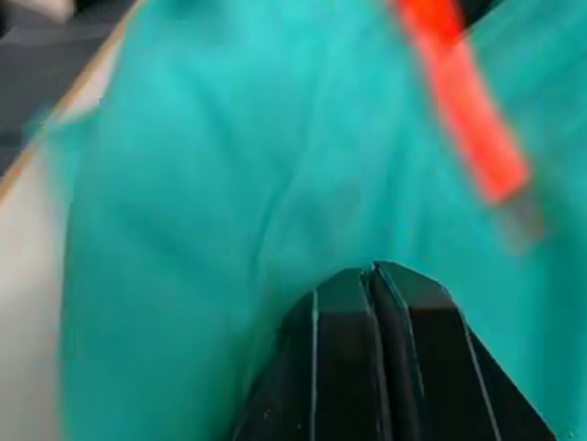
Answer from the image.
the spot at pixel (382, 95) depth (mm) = 116
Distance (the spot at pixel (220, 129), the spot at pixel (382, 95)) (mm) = 31
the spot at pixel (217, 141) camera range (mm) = 106
